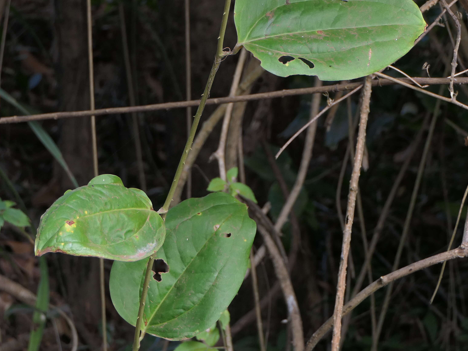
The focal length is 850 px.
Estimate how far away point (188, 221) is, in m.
0.622
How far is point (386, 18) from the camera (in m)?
0.546
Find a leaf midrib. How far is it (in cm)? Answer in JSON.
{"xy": [314, 30], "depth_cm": 55.3}
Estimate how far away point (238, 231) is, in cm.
61.2
